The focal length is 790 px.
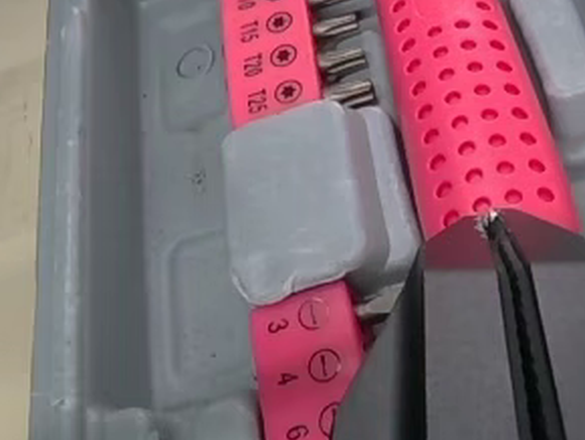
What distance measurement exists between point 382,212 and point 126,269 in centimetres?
4.7

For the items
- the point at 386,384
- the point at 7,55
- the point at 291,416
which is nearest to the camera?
the point at 386,384

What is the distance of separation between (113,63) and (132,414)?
72 mm

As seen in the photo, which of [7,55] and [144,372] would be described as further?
[7,55]

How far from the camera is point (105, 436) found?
0.12 m

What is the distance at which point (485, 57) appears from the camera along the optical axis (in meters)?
0.12

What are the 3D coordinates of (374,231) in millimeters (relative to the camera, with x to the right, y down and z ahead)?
(12, 2, 118)

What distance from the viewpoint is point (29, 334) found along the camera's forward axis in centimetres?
15.8

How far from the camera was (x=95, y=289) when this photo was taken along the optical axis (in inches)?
5.27

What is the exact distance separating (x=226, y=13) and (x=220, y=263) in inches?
1.81

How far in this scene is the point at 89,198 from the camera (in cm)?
14.1

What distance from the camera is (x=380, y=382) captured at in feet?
0.23

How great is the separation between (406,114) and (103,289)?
0.06 meters

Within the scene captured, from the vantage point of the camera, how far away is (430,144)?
0.390ft

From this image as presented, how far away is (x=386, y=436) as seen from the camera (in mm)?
65

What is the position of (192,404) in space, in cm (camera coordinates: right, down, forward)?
(-1.5, 2.9, 13.3)

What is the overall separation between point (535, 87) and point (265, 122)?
45mm

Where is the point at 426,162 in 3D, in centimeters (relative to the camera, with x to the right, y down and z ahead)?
(2.0, -0.9, 11.9)

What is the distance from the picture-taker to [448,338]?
6.9 cm

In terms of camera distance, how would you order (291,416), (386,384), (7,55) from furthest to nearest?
(7,55) > (291,416) > (386,384)

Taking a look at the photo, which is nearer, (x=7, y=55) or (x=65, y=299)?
(x=65, y=299)

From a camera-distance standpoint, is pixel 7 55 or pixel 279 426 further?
pixel 7 55

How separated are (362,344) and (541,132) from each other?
41 mm
